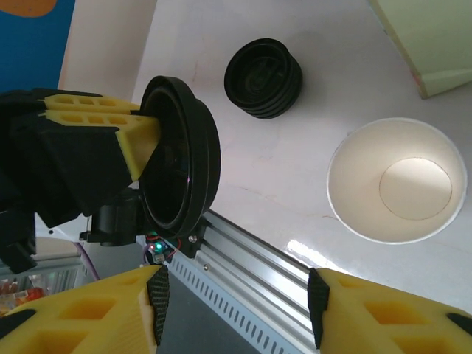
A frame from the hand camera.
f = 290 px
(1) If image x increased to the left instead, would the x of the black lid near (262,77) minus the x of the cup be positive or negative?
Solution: positive
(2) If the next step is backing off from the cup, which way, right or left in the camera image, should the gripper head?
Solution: left
